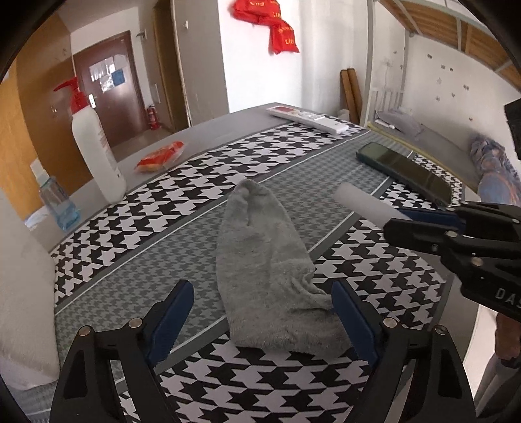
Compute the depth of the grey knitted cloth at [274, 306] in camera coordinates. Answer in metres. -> About 0.125 metres.
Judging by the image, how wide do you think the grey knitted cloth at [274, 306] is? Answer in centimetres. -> About 6.9 centimetres.
